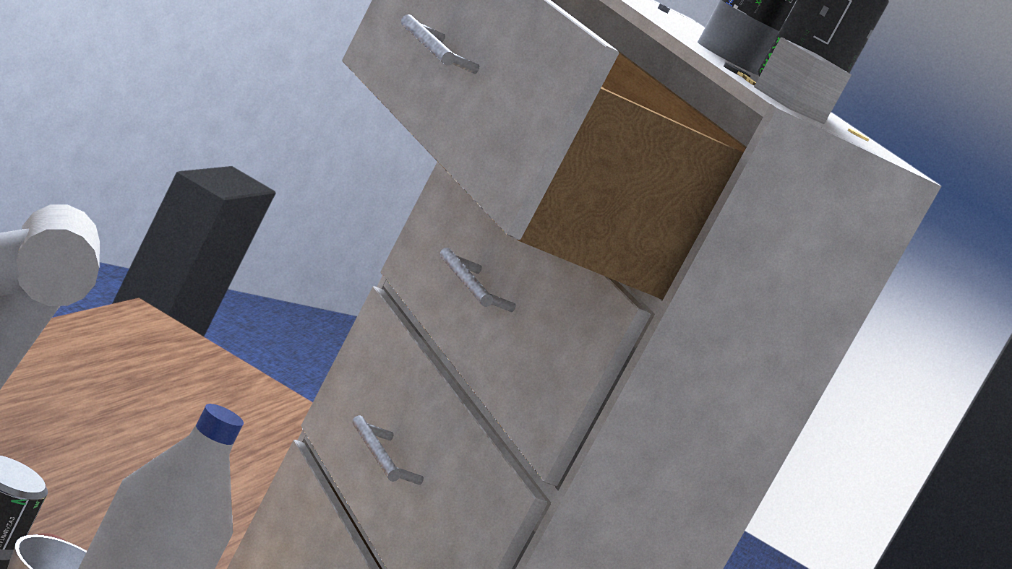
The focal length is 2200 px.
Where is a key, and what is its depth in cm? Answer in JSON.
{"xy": [739, 73], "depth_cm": 170.8}
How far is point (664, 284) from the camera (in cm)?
164.2
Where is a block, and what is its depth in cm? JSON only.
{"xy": [802, 81], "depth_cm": 164.3}
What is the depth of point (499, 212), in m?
1.598
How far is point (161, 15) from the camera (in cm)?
536.5
